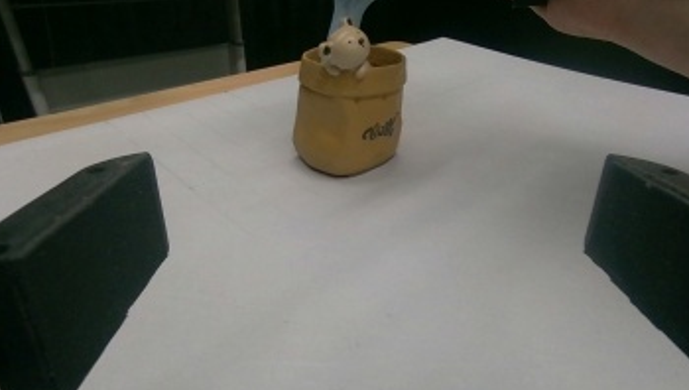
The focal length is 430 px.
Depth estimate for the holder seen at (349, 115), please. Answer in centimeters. 28.7 centimeters
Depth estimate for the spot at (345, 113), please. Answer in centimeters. 28.6 centimeters
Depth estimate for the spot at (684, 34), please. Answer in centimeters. 22.2 centimeters
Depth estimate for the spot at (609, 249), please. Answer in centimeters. 8.3 centimeters
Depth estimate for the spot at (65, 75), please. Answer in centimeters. 146.6 centimeters
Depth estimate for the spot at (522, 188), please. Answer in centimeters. 31.2 centimeters
